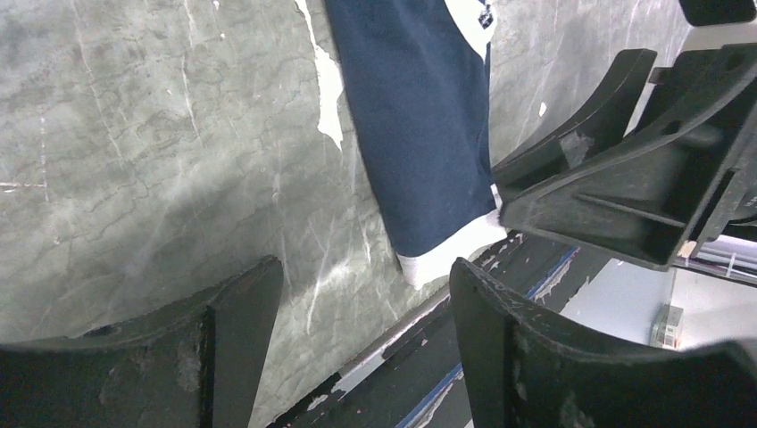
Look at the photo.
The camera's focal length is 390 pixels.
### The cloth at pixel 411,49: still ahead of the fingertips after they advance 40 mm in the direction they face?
Yes

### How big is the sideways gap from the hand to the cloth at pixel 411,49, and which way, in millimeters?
right: 19

